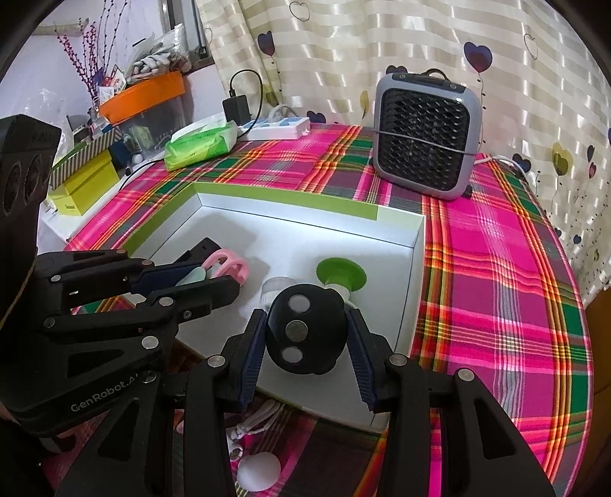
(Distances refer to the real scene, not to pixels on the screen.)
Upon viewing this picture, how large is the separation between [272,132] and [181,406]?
0.434 meters

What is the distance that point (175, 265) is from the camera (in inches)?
4.90

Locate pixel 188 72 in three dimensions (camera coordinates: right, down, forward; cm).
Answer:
(-32.9, -52.1, 45.2)

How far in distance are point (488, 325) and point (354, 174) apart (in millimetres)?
225

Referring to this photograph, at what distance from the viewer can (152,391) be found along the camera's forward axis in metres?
0.054

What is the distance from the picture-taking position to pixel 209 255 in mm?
174

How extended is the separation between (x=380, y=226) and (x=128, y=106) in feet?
2.035

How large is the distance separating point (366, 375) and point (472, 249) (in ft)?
0.567

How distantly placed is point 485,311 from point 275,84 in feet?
1.818

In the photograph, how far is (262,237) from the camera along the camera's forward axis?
20.9cm

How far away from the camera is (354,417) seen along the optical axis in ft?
0.345

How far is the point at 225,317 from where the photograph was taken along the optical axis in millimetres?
157

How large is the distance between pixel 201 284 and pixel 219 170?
272 millimetres

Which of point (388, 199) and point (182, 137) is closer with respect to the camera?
point (388, 199)

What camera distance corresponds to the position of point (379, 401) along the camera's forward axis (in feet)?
0.206

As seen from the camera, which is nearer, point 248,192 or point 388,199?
point 248,192

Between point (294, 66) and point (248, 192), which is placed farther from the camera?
point (294, 66)

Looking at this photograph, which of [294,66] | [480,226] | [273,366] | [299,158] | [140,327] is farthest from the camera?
[294,66]

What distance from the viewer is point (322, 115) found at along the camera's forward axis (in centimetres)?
44.4

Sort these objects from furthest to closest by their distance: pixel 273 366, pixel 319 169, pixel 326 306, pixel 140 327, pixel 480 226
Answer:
1. pixel 319 169
2. pixel 480 226
3. pixel 273 366
4. pixel 326 306
5. pixel 140 327

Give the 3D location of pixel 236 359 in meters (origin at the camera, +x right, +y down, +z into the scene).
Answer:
(-0.025, 0.038, 0.079)

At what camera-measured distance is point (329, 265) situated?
14.8 cm

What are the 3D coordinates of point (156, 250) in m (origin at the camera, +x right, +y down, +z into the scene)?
(-0.155, -0.006, 0.213)
